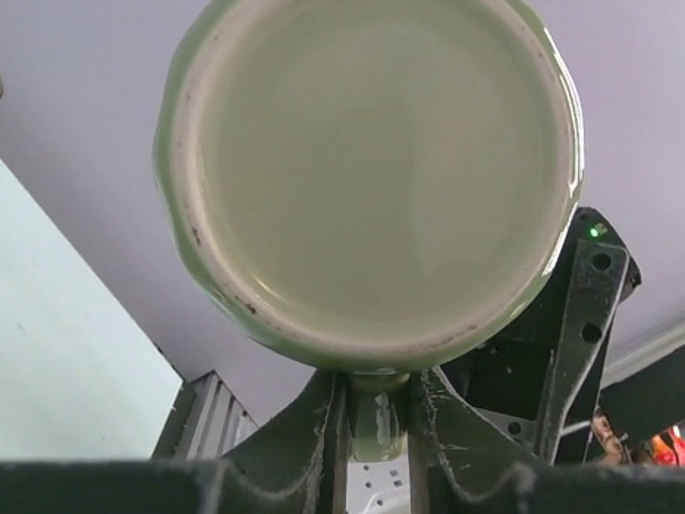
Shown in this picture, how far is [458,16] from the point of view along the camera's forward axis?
9.8 centimetres

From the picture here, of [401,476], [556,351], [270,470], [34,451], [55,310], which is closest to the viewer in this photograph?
[270,470]

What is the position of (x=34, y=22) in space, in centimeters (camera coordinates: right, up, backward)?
(-33.3, 25.3, -66.0)

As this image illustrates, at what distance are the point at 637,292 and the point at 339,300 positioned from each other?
0.83 m

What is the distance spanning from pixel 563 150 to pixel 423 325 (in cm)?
4.0

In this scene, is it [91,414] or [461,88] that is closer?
[461,88]

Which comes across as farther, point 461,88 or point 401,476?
point 401,476

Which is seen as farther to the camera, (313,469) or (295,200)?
(295,200)

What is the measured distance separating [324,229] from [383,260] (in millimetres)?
12

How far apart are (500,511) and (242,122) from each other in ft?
0.27

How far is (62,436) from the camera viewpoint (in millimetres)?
480

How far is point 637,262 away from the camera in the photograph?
79.7 cm

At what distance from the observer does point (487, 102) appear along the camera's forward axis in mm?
99

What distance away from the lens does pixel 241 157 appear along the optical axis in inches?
3.98

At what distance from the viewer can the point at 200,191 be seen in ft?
0.33

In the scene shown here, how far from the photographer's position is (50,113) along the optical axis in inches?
27.10

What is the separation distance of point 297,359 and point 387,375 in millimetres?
19

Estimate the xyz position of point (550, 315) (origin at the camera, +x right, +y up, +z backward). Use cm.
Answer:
(9.0, -2.5, -23.9)

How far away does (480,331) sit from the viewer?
0.10 m

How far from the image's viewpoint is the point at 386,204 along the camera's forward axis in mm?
101

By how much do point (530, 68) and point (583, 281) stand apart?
0.16 meters

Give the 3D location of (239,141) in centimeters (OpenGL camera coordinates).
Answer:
(-1.7, 2.0, -10.1)

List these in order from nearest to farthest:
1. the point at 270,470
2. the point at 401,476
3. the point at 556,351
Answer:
1. the point at 270,470
2. the point at 556,351
3. the point at 401,476
